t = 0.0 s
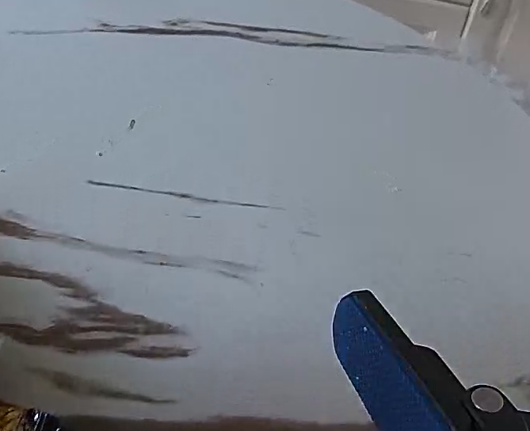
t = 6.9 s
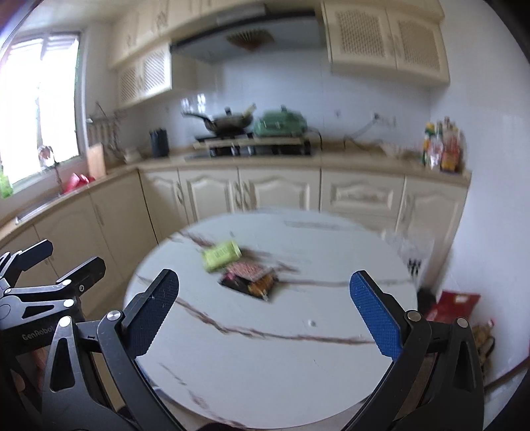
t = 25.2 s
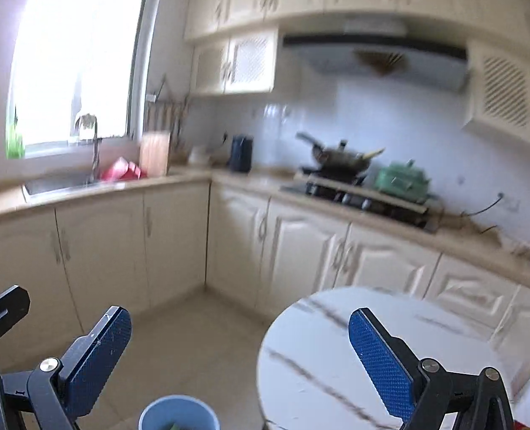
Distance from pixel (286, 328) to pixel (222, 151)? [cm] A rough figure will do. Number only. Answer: 175
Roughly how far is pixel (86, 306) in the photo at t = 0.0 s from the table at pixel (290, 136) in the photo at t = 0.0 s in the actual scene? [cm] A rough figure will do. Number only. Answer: 12
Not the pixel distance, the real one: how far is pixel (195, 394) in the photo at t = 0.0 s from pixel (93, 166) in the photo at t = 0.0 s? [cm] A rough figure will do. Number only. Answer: 10
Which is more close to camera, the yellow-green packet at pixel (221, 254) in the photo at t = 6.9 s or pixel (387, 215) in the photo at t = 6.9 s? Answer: yellow-green packet at pixel (221, 254) in the photo at t = 6.9 s
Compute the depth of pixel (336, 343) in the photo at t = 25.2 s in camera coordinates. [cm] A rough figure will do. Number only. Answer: 41
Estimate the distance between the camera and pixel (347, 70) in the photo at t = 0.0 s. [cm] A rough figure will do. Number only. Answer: 26
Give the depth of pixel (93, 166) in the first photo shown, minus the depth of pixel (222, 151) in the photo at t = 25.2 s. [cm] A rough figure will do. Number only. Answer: -181
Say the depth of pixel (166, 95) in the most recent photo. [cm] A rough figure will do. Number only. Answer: 156
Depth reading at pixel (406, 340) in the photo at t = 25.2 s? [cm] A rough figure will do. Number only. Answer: 43
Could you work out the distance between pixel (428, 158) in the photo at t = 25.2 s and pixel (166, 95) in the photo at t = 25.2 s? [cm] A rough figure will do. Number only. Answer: 168
